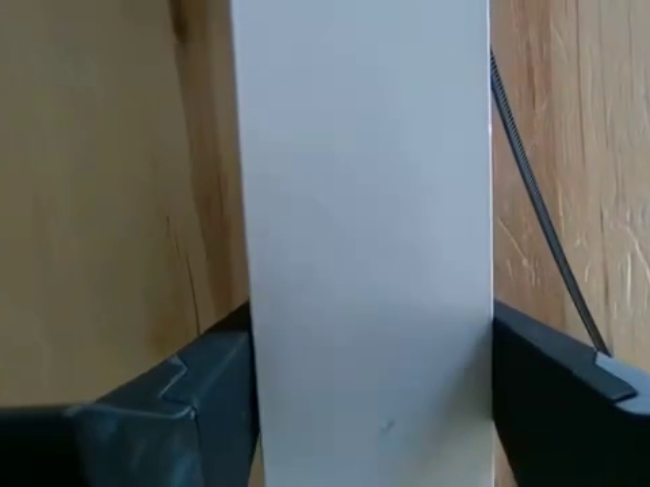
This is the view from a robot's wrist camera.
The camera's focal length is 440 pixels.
The flat white strip seen at (367, 203) closer than point (603, 240)? Yes
How much distance separates the camera from point (623, 275), in meters? About 0.150 meters
Tell me how far into the scene point (450, 138) sits, measured from the camera. (Unit: meters) About 0.080 meters
Tell me the distance between the flat white strip seen at (367, 203) and point (450, 138). (Unit: meters) About 0.019 meters
From where this photo was taken, how far away is point (520, 39), in meters? About 0.137 meters
Is point (75, 91) in front of point (360, 169), as seen from the camera? No
